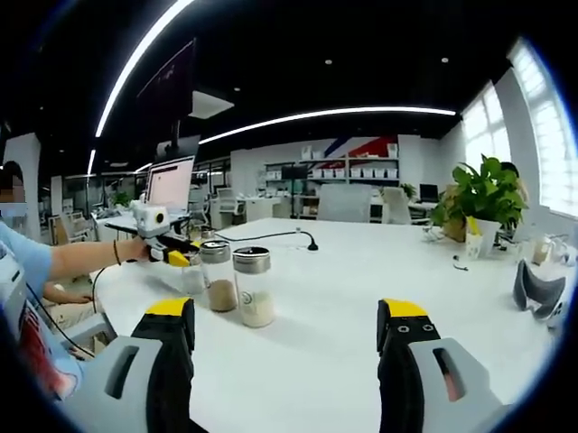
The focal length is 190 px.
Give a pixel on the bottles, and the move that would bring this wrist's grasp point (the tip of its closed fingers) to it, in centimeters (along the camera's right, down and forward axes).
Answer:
[255,287], offset (-5.6, 4.7, 12.8)

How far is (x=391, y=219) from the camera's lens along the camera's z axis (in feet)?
6.41

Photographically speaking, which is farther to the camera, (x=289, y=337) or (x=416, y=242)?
(x=416, y=242)

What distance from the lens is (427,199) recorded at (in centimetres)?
256.3

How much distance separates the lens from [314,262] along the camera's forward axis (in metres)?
0.55

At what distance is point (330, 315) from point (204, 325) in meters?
0.22

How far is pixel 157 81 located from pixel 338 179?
498.1cm

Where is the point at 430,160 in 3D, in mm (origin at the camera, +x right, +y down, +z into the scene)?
(3781, -1468, 3834)

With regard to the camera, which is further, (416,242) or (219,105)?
(219,105)

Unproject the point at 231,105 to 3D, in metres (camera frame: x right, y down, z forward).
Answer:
(-1.032, -2.051, 3.038)

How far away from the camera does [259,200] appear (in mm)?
3807

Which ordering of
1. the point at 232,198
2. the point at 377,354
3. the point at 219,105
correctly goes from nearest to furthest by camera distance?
the point at 377,354, the point at 219,105, the point at 232,198

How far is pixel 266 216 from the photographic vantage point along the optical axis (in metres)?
3.87

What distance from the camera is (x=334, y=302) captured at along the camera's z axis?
13.10 inches

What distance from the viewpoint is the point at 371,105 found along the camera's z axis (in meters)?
2.98

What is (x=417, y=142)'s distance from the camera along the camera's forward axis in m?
3.96

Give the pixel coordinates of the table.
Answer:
(343, 298)

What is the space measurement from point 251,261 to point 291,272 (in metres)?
0.25

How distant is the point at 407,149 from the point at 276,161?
3.85 m
